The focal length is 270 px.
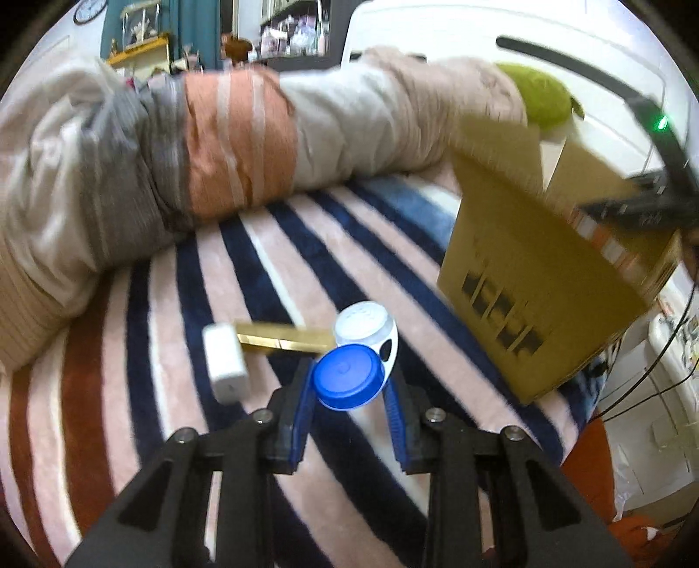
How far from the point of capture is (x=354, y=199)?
0.381 m

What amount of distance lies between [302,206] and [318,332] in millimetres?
224

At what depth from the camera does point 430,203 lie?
382 mm

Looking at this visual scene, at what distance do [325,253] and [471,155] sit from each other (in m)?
0.189

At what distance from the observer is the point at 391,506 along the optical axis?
0.433ft

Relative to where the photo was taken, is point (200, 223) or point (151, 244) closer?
point (151, 244)

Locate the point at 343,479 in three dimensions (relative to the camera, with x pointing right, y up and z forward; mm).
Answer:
(-3, -120, 145)

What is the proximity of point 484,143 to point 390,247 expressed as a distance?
0.161 metres

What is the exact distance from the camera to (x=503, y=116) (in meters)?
0.387

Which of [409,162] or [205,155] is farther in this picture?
[409,162]

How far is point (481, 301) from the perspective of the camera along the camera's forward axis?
20.7 centimetres

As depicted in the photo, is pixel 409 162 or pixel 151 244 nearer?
pixel 151 244

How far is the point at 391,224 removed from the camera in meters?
0.338

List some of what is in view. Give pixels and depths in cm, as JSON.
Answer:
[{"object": "striped blanket", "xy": [184, 393], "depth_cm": 17.3}, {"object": "cardboard box", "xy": [524, 280], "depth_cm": 15.5}, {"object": "white charger", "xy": [225, 363], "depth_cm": 16.2}, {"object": "gold bar-shaped box", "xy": [284, 341], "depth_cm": 19.8}]

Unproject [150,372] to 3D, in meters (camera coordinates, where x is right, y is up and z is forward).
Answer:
(-0.172, -0.067, 0.179)

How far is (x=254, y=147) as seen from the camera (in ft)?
0.861

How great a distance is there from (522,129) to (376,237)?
212mm

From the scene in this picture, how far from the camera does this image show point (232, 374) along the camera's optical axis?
0.158 metres
